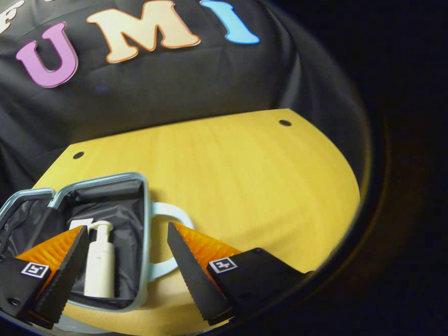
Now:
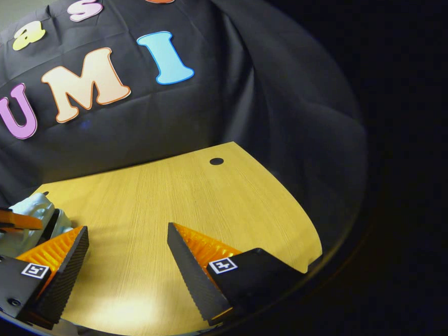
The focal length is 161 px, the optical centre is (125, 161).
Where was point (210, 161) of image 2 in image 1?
[279, 122]
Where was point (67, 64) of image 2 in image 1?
[121, 7]
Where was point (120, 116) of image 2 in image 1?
[187, 63]
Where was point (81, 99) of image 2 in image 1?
[141, 39]
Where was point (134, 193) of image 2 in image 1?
[215, 148]
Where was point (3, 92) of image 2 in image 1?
[30, 37]
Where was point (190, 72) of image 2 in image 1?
[256, 38]
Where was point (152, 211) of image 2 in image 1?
[248, 168]
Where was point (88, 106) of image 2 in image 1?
[151, 47]
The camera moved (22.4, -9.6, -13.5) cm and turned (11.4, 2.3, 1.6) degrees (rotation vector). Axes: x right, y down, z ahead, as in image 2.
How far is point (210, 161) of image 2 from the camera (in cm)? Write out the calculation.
In image 1: (279, 122)
Lens distortion: too large to triangulate
Depth ≈ 58.0 cm
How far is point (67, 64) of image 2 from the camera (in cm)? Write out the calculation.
In image 1: (121, 7)
Lens distortion: too large to triangulate
Depth ≈ 58.9 cm
